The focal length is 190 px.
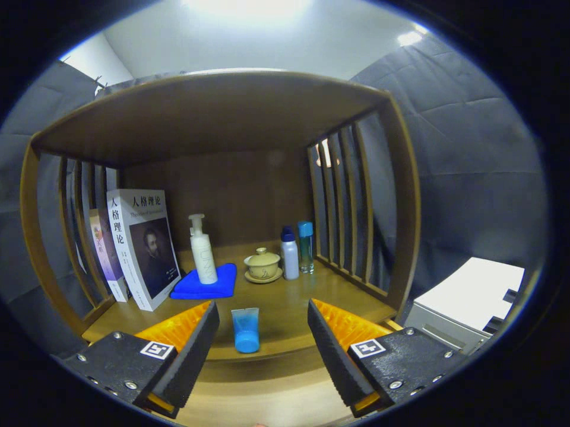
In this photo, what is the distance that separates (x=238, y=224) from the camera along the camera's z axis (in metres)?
0.522

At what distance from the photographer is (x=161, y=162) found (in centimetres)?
44.0

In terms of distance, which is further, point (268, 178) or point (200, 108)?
point (268, 178)

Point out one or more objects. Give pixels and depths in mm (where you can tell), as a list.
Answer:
- folded blue cloth [207, 291]: 350 mm
- small blue tube [244, 330]: 209 mm
- saucer [265, 280]: 405 mm
- white pump bottle [202, 249]: 391 mm
- white box [470, 299]
- wooden countertop [285, 308]: 308 mm

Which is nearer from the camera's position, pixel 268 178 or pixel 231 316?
pixel 231 316

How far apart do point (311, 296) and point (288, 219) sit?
0.912 ft

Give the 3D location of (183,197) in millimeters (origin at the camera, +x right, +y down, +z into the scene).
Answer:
(-272, -53, 471)

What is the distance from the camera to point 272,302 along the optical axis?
1.076 feet

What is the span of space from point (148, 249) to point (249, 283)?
23.9cm

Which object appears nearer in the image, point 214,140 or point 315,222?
point 214,140

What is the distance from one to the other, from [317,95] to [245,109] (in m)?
0.119

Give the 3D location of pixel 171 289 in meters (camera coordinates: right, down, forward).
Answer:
(-0.255, 0.200, 0.360)

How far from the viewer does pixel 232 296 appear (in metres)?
0.354

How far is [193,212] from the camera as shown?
0.483m

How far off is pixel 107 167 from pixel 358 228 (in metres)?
0.620

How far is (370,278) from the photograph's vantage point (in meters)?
0.330

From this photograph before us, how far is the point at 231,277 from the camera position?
0.427m

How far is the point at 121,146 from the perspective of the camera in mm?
271
